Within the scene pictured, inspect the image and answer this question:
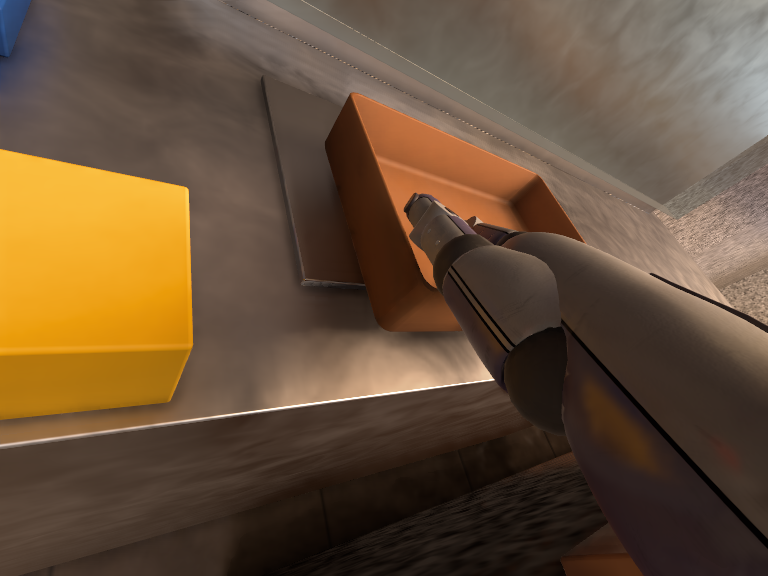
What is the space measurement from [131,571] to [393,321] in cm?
99.7

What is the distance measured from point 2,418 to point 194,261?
0.346 feet

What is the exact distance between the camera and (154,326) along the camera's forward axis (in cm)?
12.4

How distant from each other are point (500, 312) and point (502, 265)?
0.053ft

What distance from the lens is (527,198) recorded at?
1.415 ft

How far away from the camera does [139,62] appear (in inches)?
10.95

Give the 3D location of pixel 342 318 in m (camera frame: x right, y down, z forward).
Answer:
(-0.028, 0.021, 0.248)

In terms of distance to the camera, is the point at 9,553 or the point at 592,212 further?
the point at 592,212

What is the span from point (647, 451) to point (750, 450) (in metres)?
0.011

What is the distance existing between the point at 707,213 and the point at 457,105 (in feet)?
11.120

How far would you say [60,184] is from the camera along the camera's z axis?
0.436 feet

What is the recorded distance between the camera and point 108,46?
10.62 inches

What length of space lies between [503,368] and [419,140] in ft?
0.931

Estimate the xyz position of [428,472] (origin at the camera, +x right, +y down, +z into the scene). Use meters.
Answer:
(0.161, 0.669, 1.312)

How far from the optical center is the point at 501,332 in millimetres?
85

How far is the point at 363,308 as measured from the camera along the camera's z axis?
26.4 centimetres

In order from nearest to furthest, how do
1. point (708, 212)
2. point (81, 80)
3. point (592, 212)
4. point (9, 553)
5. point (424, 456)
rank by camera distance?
1. point (81, 80)
2. point (9, 553)
3. point (592, 212)
4. point (424, 456)
5. point (708, 212)

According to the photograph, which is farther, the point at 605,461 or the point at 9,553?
the point at 9,553

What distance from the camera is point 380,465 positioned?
2.941 ft

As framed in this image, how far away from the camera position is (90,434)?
0.479ft

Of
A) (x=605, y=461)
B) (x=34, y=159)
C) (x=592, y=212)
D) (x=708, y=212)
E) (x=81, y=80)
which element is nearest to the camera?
(x=605, y=461)

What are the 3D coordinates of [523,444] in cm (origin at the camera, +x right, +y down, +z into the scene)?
(63.7, 71.5, 165.4)

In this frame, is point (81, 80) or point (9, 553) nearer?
point (81, 80)
